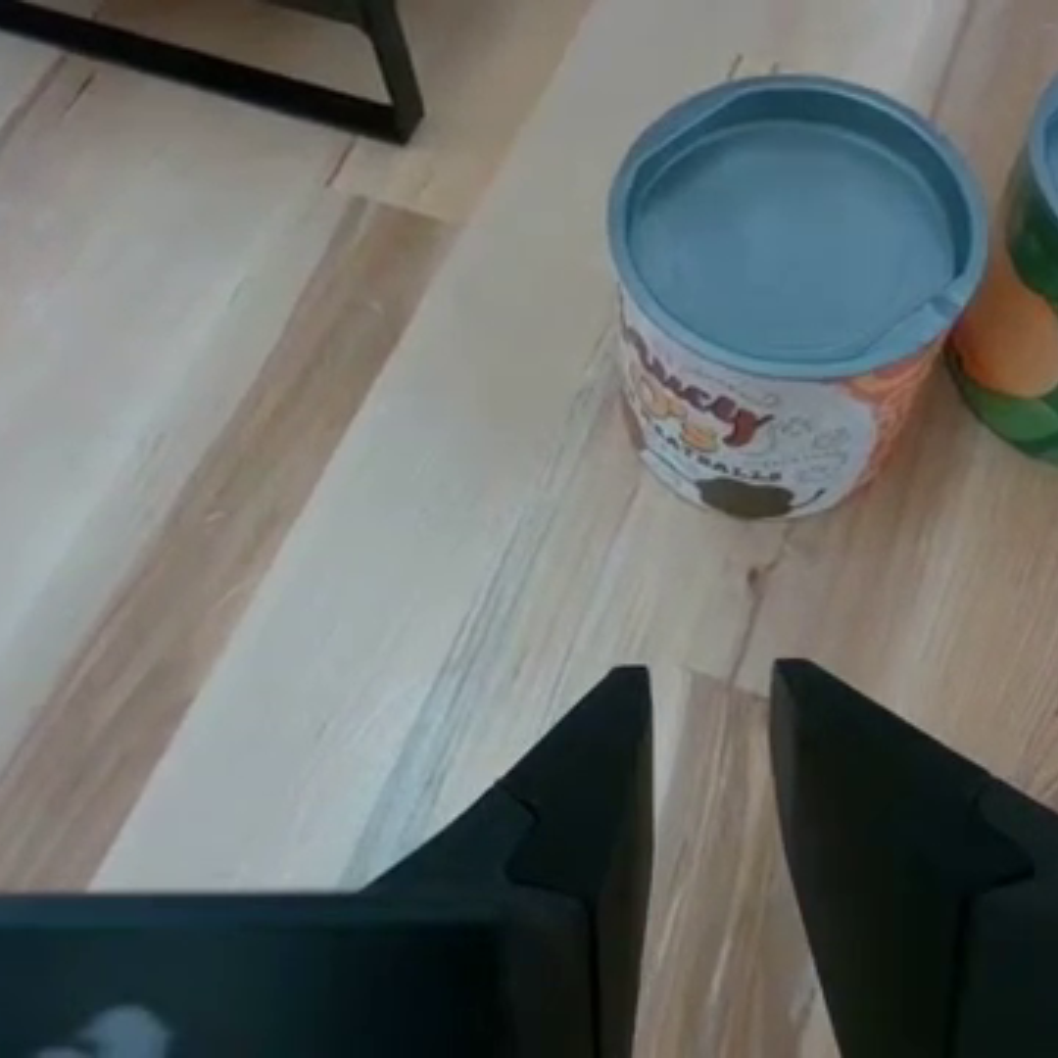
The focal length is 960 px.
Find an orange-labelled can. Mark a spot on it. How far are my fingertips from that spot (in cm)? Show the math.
Where the fingertips would meet: pixel (708, 706), depth ≈ 11.0 cm
Orange-labelled can: pixel (789, 295), depth ≈ 16.5 cm
Forward = object depth − fingertip depth = 16.5 − 11.0 = 5.5 cm
Right of the fingertips ≈ 1.9 cm
Down from the fingertips ≈ -6.1 cm
Distance = √(forward² + right² + down²) = √(5.5² + 1.9² + (-6.1)²) = 8.4 cm
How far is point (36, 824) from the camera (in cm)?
18.3
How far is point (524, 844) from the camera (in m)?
0.06
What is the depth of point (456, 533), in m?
0.20
